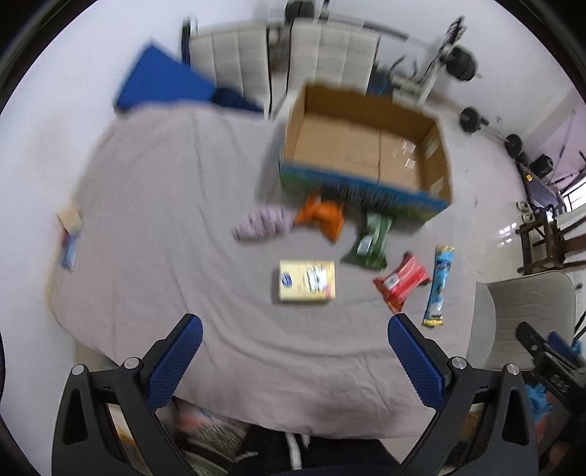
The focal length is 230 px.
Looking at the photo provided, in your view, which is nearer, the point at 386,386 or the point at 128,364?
the point at 128,364

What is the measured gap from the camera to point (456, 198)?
40.8cm

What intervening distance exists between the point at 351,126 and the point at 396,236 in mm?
250

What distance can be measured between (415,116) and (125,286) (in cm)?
65.1

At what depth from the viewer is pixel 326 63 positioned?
67.7 cm

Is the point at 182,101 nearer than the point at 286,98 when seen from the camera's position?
Yes

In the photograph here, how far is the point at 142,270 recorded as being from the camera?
33.5 centimetres

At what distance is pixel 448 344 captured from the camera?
1.054 ft

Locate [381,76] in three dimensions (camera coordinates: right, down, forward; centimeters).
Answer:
(62.3, -125.8, 120.9)

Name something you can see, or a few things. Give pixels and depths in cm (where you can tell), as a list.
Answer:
- red packet [401,280]: 35.1 cm
- grey chair [530,311]
- green packet [370,241]: 36.5 cm
- light blue stick pack [437,286]: 34.9 cm
- yellow tissue pack [306,280]: 33.5 cm
- open cardboard box [362,154]: 40.3 cm

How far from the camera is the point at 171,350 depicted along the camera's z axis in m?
0.08

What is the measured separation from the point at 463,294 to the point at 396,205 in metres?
0.23

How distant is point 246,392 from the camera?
0.29m

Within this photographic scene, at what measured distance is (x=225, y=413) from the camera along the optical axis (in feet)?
0.92

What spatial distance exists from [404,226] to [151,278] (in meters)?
0.47

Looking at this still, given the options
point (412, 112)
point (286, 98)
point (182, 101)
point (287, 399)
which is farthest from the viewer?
point (286, 98)

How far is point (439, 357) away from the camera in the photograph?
7.0 centimetres

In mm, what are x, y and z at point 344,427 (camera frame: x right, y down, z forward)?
(81, 310, 285)
